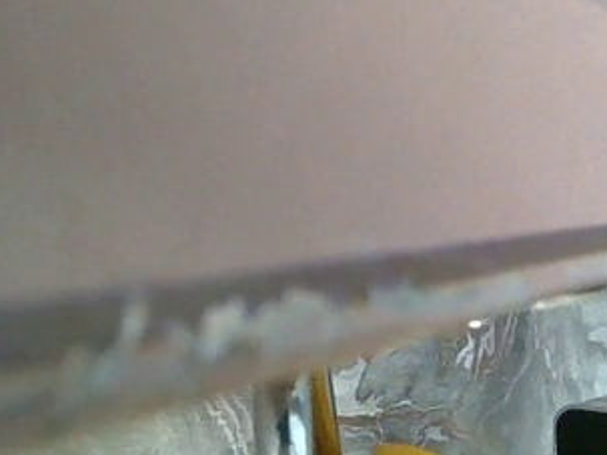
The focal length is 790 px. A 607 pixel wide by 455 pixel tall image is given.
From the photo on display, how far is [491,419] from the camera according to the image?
221 millimetres

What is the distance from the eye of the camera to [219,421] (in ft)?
0.464

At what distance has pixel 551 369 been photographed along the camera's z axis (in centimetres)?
25.0

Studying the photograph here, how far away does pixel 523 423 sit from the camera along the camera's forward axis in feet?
0.780

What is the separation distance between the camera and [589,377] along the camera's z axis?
0.906ft
